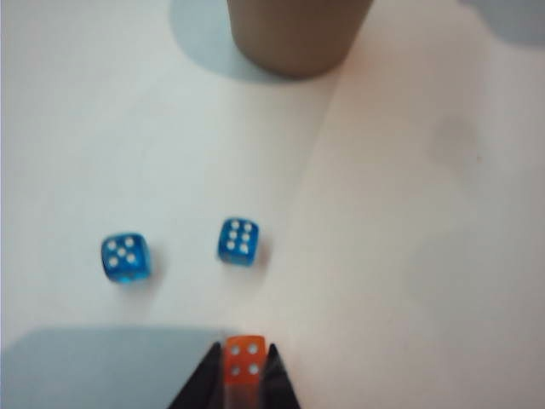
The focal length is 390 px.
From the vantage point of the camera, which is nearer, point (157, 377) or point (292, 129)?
point (157, 377)

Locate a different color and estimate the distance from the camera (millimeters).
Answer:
(243, 357), 104 millimeters

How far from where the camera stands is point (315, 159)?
146mm

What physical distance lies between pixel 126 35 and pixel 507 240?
16.9 cm

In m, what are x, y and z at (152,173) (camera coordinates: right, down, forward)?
(-0.045, -0.011, 0.137)

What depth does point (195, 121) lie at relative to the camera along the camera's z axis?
0.482ft

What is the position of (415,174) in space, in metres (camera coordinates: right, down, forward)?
(0.052, -0.012, 0.148)

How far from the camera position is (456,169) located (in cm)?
15.1

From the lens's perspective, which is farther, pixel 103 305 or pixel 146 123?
pixel 146 123

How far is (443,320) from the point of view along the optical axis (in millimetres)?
128

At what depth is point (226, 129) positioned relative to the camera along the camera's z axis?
0.147m

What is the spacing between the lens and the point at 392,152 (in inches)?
5.95

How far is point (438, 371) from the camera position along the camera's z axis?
12.2 cm

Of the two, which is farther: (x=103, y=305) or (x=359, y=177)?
(x=359, y=177)

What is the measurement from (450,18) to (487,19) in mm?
19

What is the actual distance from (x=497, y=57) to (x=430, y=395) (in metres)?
0.148

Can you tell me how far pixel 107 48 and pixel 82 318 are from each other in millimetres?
105

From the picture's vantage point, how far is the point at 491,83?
17.1 cm
